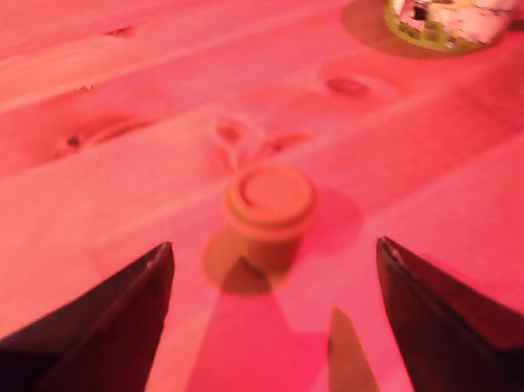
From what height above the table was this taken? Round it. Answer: approximately 6 inches
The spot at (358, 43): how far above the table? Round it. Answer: approximately 0 inches
